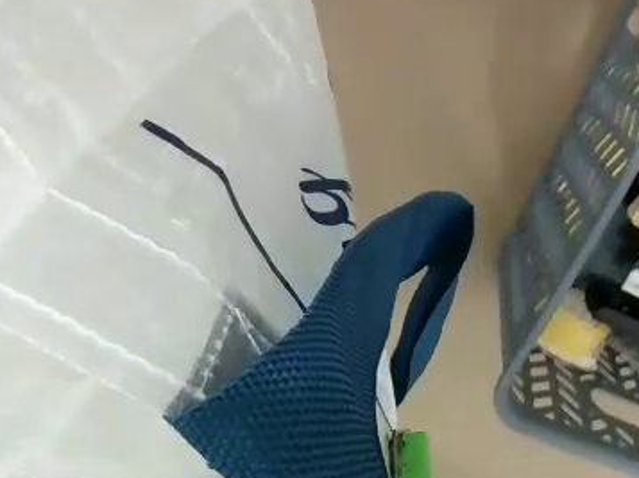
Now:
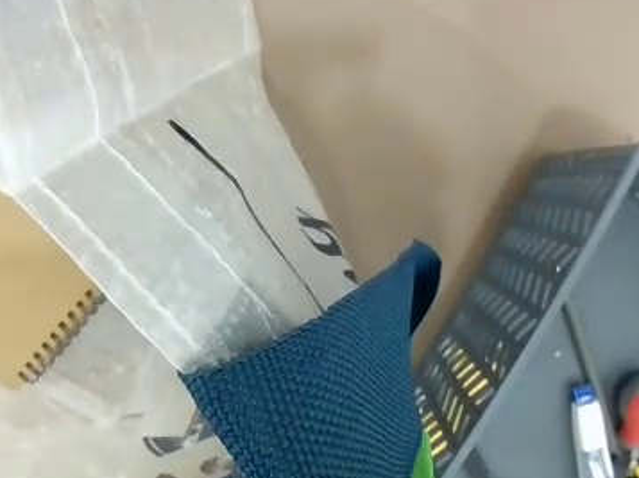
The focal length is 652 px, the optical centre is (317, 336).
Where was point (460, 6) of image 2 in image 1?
out of view
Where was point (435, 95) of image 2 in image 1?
out of view
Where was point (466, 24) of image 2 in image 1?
out of view
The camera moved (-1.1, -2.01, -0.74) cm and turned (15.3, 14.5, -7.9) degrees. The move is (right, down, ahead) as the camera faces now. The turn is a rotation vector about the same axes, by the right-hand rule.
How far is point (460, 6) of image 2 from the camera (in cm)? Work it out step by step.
Match in image 1: out of view, so can't triangulate
Depth ≈ 31.2 cm
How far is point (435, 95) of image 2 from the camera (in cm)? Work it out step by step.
Match in image 1: out of view, so can't triangulate
Depth ≈ 32.6 cm
